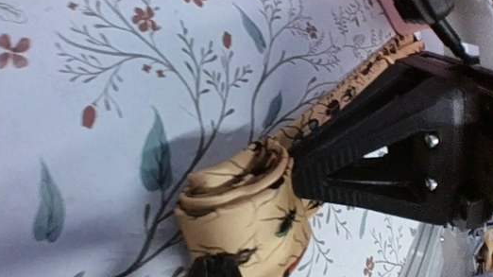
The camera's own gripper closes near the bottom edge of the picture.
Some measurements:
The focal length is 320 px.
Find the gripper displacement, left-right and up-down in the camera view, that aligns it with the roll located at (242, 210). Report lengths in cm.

0.9 cm to the right, 1.3 cm up

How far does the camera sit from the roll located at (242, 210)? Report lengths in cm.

10.1 cm

